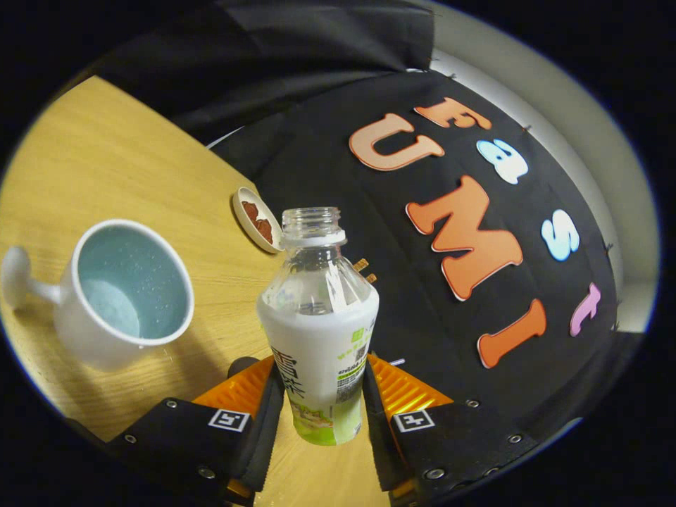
**Question:** How far from the camera would you say the surface at (257, 110) is in centimetres?
**Answer:** ~77.7 centimetres

**Question:** How far from the camera would you say the surface at (274, 253) is in centimetres?
**Answer:** ~48.6 centimetres

**Question:** How far from the camera would you say the surface at (479, 177) is in centimetres?
**Answer:** ~63.2 centimetres

